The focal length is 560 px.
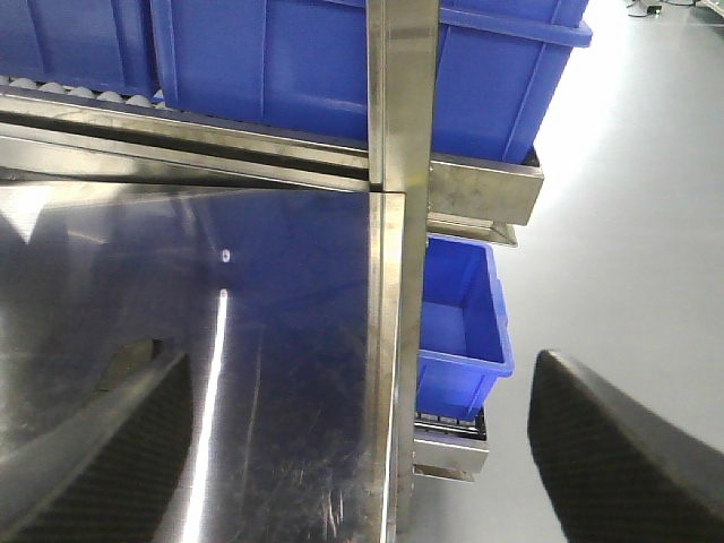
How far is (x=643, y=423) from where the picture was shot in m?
0.107

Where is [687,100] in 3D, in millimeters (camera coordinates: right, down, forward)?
(1482, -698, 2563)

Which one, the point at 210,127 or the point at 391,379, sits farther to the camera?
the point at 210,127

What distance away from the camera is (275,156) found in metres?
0.646

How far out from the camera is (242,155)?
645 mm

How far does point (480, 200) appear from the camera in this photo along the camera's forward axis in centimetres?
65.6

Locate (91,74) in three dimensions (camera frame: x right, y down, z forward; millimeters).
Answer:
(-335, -223, 700)

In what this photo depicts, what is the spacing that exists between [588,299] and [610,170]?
75.2cm

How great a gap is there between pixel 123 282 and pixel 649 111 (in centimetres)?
257.0

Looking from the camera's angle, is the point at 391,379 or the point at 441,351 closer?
the point at 391,379

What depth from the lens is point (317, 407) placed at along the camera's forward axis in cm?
38.6

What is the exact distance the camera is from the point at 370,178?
599 millimetres

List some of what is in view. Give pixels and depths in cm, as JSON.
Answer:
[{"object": "small bin", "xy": [459, 328], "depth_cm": 123.0}]

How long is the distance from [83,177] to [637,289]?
147.6cm

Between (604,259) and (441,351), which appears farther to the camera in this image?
(604,259)

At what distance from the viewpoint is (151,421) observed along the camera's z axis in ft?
0.290

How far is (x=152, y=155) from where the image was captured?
62.2cm

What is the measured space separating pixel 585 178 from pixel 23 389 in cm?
201.5
